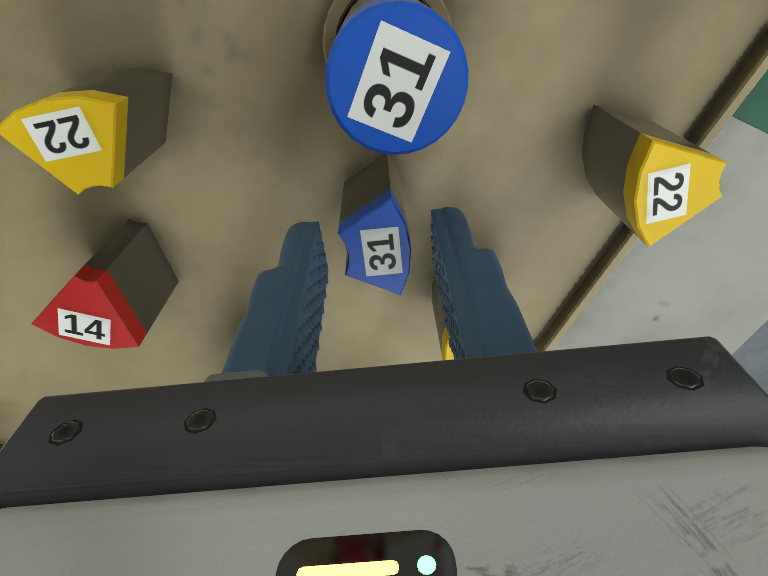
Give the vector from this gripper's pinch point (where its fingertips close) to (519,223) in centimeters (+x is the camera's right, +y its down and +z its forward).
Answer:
(5.9, -1.1, 4.0)

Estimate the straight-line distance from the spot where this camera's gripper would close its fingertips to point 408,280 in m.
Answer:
0.057

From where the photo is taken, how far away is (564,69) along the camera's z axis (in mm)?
170

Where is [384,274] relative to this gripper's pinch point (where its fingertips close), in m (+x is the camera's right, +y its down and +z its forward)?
(0.002, 0.011, -0.003)

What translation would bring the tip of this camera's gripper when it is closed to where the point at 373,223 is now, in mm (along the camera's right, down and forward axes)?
(-1, -4, -13)

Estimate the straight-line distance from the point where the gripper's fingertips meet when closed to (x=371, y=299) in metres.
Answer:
0.063

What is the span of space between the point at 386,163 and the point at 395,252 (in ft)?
0.122

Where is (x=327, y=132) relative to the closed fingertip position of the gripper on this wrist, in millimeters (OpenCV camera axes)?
(-19, -42, 17)

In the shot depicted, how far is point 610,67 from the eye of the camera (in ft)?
0.559

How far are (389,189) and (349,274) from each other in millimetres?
31

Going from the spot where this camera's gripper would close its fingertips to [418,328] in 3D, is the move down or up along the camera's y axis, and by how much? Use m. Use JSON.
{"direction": "down", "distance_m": 0.035}

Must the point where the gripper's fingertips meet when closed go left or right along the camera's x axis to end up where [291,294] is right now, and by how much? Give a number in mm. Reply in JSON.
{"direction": "left", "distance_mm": 21}

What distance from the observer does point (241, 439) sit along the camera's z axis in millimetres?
69

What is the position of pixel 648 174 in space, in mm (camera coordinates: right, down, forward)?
(78, -34, 143)

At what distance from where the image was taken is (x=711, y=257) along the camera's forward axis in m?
0.221

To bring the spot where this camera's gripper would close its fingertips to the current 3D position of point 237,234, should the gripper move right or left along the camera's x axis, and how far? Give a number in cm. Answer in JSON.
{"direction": "left", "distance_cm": 5.9}

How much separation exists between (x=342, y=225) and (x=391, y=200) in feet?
0.062

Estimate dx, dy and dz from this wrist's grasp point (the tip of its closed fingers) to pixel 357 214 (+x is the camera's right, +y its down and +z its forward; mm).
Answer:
(-6, -8, -9)

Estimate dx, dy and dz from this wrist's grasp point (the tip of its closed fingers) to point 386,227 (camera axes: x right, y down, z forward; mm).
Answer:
(3, -3, -12)

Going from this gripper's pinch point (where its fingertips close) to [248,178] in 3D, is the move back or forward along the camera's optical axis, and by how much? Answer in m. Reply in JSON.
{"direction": "forward", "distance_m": 0.026}
